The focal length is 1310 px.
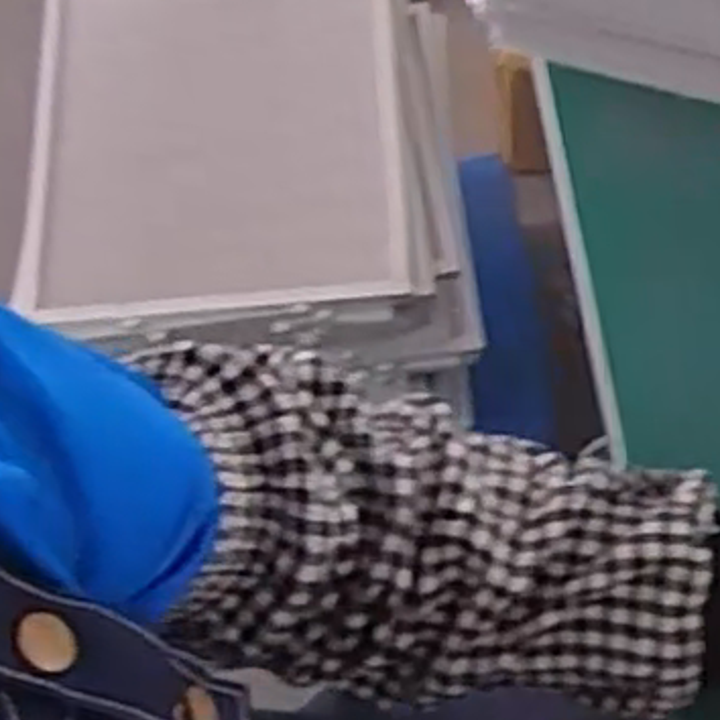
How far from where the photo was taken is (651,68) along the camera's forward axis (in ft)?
2.193

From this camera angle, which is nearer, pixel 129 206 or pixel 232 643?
pixel 232 643

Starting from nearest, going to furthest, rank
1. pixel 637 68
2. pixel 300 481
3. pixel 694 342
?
pixel 300 481 → pixel 637 68 → pixel 694 342

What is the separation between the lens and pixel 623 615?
1.483ft

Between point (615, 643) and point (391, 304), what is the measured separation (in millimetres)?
479

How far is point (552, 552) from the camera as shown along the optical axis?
1.509 ft

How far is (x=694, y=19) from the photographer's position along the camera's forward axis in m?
0.632

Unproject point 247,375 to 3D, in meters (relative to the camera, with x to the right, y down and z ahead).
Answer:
(-0.038, 0.005, 0.450)

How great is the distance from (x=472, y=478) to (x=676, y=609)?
8.5 cm

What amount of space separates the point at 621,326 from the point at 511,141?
91.0cm

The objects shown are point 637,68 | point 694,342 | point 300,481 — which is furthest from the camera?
point 694,342

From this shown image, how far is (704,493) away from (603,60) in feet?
0.964

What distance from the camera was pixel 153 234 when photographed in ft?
3.133

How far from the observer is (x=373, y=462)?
463 mm

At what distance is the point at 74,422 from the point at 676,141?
0.442m

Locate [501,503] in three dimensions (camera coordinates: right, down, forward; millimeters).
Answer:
(51, 52, 467)

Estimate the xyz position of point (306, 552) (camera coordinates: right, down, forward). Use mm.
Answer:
(-17, 63, 429)

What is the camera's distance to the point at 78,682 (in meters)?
0.324

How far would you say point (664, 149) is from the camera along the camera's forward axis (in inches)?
27.73

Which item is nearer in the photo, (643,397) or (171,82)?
(643,397)

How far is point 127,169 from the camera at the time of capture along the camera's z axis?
0.984 meters

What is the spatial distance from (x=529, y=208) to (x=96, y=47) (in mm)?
758

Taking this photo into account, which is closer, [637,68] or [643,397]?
[637,68]
